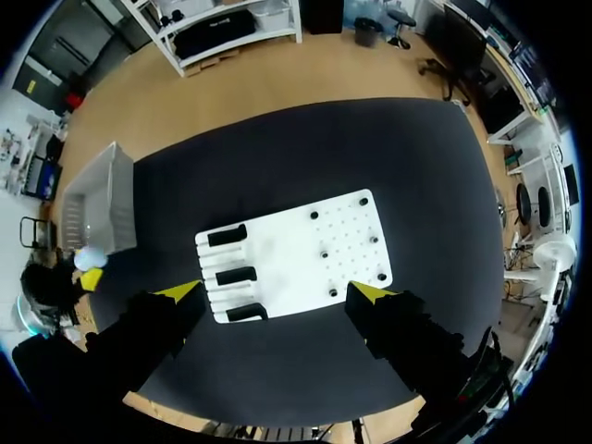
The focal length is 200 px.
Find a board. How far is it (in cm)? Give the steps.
Pixel: (305, 244)
Endpoints: (281, 210), (307, 311)
Span in the image = sqrt((307 - 281)^2 + (311 - 210)^2) = 104 px
Actual span ≈ 16.1 cm
Distance = focal length * actual span / span in the image = 200 * 16.1 / 104 = 31.0 cm
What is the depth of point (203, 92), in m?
1.27
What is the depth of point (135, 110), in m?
1.35
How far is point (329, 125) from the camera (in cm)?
31.6
